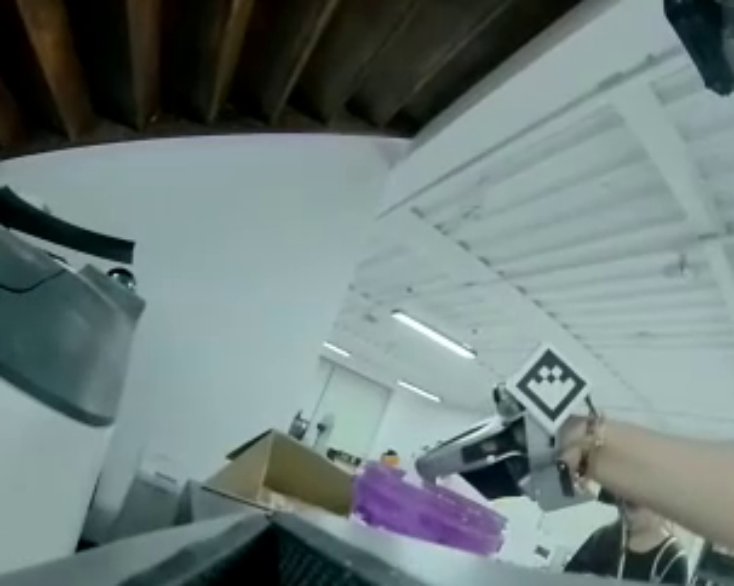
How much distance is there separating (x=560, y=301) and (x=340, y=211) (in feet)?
7.46

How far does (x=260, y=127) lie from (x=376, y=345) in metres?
3.88

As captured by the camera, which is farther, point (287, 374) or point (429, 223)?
point (429, 223)

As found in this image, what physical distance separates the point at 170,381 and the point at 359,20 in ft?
4.82

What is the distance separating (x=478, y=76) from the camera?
1.53 m

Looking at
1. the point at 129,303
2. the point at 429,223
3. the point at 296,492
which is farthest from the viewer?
the point at 429,223

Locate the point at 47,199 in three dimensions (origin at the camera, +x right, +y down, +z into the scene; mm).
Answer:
(-1167, -400, 1025)

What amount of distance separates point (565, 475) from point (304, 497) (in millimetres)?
930

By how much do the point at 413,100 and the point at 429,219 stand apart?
1086 millimetres

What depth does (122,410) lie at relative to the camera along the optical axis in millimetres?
1092

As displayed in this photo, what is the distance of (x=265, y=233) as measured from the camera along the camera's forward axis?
4.901 feet

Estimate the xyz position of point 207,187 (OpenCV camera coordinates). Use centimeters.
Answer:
(-63.1, -44.9, 137.3)

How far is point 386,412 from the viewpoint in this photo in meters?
5.54

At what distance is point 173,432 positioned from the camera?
1192 millimetres

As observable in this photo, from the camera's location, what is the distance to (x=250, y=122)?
1465mm

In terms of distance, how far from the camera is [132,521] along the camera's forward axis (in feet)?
2.45

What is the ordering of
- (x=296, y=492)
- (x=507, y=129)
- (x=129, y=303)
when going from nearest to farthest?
(x=129, y=303) < (x=296, y=492) < (x=507, y=129)

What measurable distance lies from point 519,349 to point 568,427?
417.4 centimetres

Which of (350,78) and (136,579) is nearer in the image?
(136,579)

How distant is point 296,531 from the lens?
87mm

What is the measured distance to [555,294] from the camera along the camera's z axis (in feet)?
9.87

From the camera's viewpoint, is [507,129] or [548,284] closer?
[507,129]

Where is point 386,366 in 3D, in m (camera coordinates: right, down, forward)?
(0.299, 1.057, 5.273)
